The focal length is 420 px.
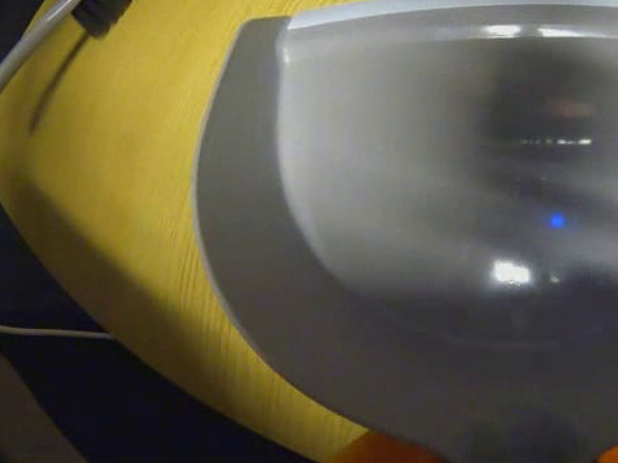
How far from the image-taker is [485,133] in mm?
135

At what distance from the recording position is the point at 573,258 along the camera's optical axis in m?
0.119

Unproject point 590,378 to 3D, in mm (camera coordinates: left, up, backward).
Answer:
(-78, -54, -96)

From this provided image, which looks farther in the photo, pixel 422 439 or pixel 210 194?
pixel 210 194

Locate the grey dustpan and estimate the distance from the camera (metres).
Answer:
(516, 185), 0.130 metres

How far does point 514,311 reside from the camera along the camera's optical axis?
5.07 inches

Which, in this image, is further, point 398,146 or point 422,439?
point 398,146

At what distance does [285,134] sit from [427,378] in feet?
0.401

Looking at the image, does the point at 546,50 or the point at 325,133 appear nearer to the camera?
the point at 546,50

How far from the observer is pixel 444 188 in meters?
0.143

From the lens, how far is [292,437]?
19.3 cm

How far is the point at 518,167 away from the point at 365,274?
0.239 ft

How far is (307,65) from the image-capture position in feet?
0.561

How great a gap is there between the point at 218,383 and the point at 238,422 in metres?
0.026

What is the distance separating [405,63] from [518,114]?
5.1 cm

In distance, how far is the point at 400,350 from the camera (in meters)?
0.135

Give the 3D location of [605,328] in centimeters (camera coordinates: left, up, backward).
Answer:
(-9.7, -4.1, -11.1)

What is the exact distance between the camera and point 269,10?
0.724 feet
